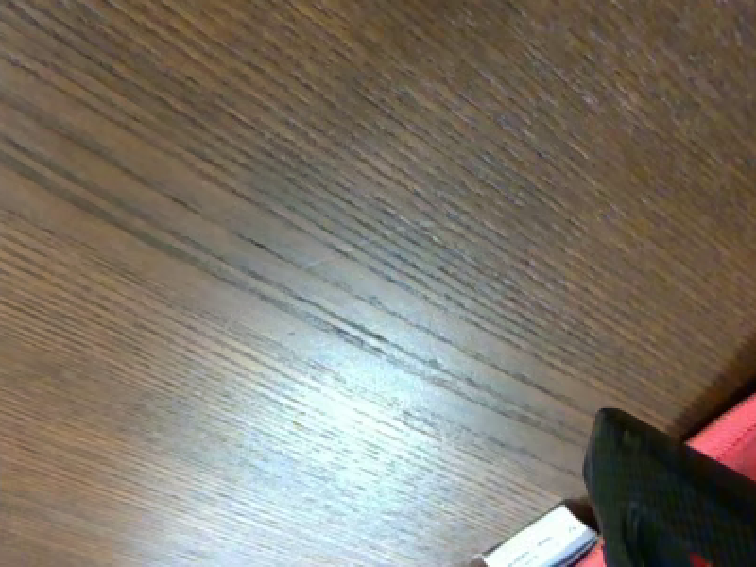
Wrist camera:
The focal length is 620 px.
Aiming the tool tip at the white tag at column 541, row 541 without moving forward requires 81 mm right and 106 mm down.
